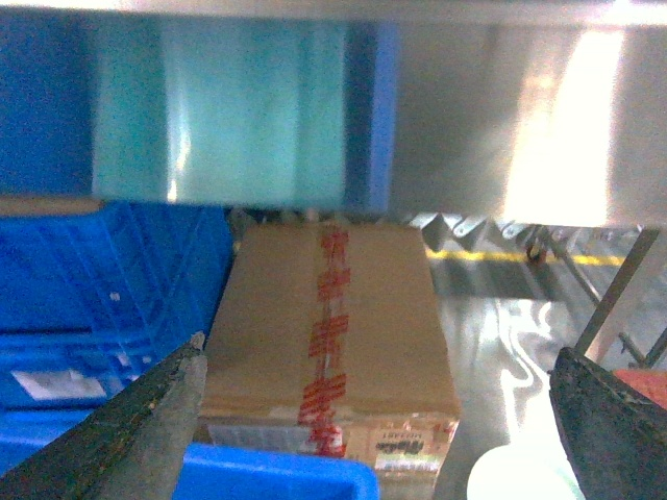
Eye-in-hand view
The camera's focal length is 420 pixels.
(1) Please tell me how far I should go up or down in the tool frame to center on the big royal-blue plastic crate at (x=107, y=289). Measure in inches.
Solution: Down 7.0 in.
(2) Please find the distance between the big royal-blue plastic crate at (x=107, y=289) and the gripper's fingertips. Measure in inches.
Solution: 16.7 in.
